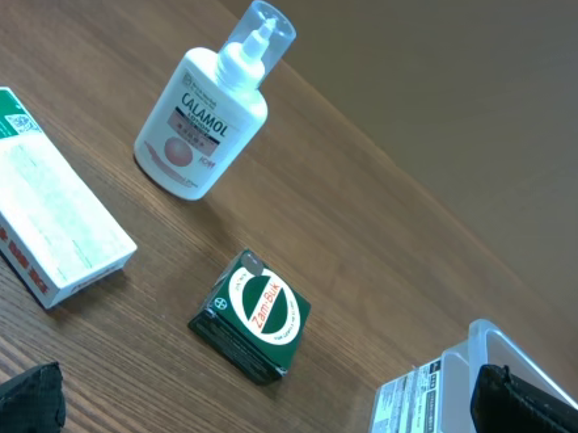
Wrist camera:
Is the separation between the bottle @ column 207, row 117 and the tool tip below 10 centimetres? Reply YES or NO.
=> NO
